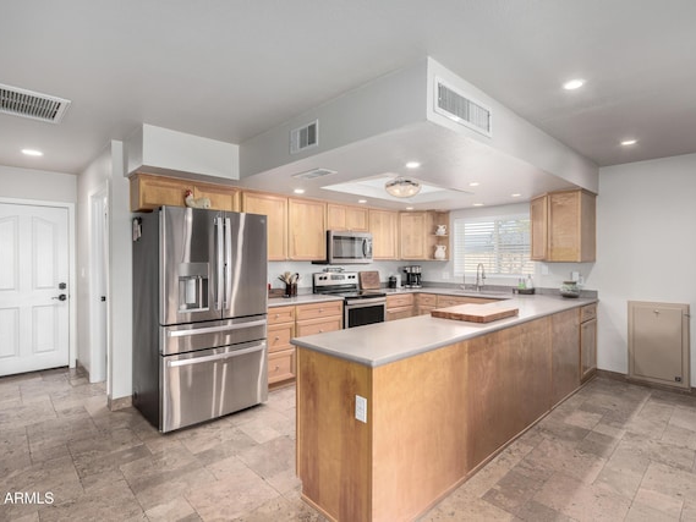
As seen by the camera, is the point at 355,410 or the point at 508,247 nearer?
the point at 355,410

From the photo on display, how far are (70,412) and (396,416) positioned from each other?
3.41 meters

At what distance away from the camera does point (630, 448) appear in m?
2.84

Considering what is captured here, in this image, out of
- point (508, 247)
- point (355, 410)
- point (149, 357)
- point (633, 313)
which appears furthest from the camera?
point (508, 247)

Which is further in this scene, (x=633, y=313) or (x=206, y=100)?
(x=633, y=313)

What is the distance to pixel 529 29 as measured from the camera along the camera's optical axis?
6.16 feet

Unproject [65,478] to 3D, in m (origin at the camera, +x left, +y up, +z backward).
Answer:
(1.86, -1.44, -2.57)

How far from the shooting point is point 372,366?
1.82 metres

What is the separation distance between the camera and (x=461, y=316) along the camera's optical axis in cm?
282

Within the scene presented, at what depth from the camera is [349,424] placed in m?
1.96

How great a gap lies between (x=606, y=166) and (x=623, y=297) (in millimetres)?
1567

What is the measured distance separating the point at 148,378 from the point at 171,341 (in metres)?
0.55

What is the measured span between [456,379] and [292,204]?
10.3 ft

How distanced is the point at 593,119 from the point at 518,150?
27.7 inches

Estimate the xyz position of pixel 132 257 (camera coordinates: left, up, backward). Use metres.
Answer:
(2.10, 0.04, -3.80)

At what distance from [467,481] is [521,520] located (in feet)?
1.33

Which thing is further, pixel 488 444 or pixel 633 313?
pixel 633 313

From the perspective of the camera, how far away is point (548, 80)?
2384mm

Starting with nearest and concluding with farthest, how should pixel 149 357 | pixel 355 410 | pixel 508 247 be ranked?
pixel 355 410
pixel 149 357
pixel 508 247

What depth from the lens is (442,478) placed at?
7.34 ft

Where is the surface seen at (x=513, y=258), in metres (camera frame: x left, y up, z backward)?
(-2.36, 0.03, -5.41)

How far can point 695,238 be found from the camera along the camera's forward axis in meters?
3.95

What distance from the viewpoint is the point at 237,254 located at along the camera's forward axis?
11.8ft
